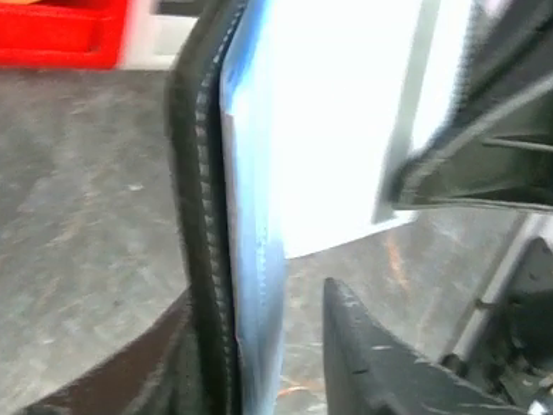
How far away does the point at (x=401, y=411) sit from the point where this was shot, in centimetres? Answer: 7.0
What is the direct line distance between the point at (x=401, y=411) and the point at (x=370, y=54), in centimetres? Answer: 11.4
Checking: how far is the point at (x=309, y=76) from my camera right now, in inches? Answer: 6.2
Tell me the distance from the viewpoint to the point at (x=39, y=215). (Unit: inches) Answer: 11.6
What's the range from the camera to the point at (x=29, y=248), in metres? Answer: 0.286
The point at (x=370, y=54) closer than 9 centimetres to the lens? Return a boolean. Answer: false
